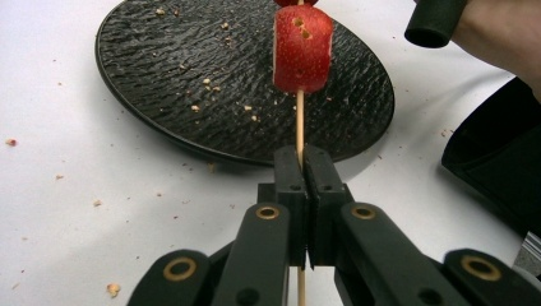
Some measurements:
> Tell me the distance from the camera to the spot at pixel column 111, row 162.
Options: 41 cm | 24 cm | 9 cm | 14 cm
14 cm
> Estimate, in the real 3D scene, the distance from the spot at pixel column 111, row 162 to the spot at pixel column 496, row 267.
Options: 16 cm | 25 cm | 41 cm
16 cm
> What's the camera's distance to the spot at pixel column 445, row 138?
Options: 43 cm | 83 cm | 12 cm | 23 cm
23 cm
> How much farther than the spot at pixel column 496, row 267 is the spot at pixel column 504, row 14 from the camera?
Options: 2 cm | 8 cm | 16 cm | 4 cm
8 cm
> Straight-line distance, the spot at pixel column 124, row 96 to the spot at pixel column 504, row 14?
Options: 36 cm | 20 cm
20 cm
